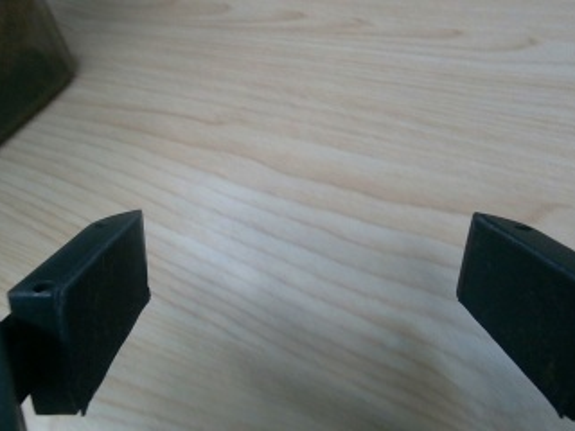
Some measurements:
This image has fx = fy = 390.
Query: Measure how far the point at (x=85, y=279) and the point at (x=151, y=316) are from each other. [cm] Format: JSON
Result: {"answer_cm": 6.9}
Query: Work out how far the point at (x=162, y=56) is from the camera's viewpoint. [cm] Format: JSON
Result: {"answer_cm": 21.7}
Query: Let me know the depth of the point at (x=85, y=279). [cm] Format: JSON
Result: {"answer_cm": 6.7}
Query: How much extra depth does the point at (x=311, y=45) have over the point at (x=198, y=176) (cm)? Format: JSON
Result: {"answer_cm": 4.6}
